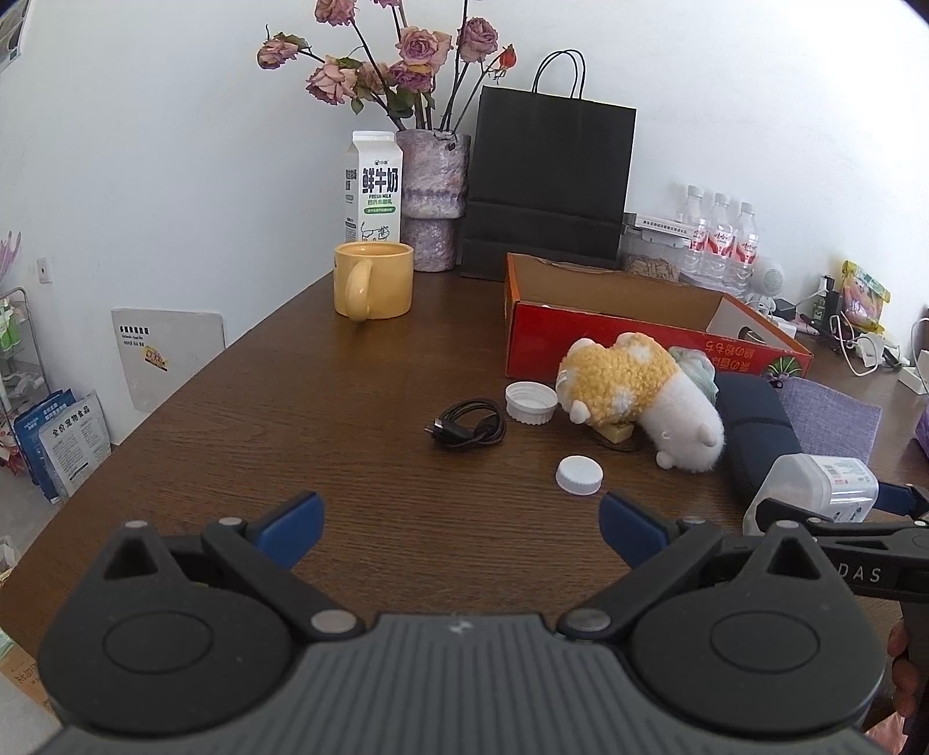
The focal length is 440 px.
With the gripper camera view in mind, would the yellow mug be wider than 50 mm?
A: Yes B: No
A
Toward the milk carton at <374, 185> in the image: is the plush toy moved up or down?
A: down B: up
B
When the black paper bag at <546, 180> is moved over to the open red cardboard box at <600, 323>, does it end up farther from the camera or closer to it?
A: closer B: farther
A
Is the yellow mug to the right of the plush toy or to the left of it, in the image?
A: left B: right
A
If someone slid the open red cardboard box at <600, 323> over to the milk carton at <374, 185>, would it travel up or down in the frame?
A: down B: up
B
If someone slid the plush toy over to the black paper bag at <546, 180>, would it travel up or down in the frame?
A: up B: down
A
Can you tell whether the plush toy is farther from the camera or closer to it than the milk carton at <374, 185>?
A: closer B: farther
A
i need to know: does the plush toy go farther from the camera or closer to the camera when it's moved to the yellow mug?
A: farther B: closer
A
